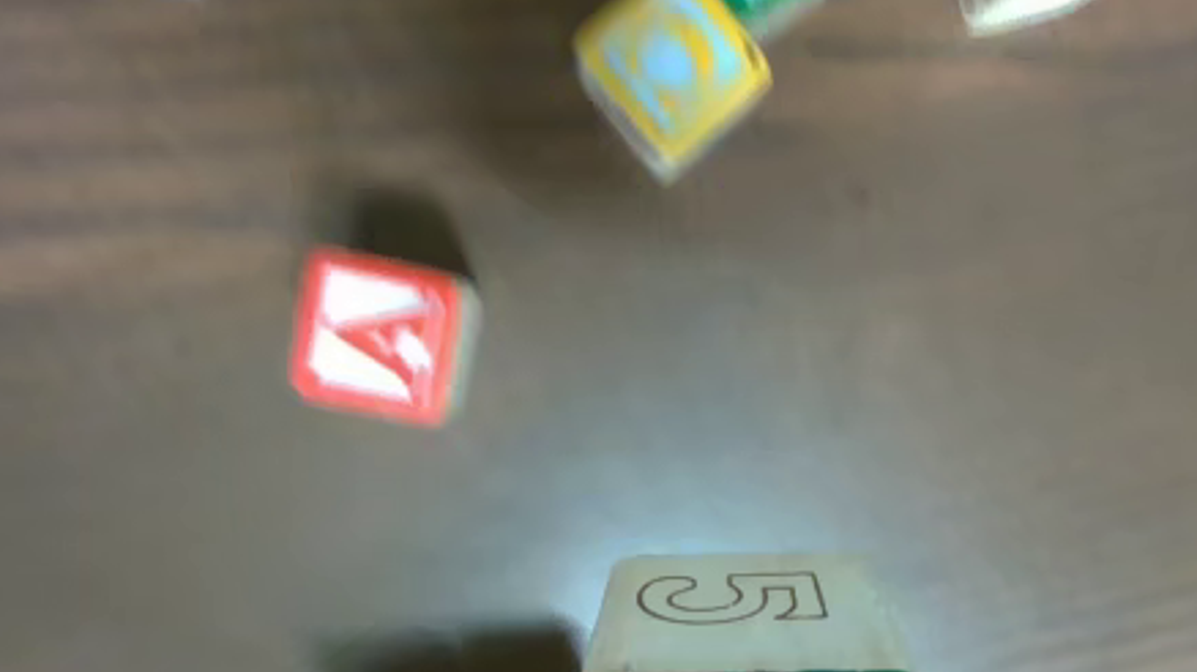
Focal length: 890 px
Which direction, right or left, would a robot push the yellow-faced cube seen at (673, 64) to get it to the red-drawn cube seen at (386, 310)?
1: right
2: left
2
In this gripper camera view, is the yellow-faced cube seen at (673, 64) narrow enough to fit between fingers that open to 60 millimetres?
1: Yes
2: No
1
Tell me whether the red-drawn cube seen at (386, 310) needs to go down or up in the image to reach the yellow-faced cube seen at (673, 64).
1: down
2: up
2
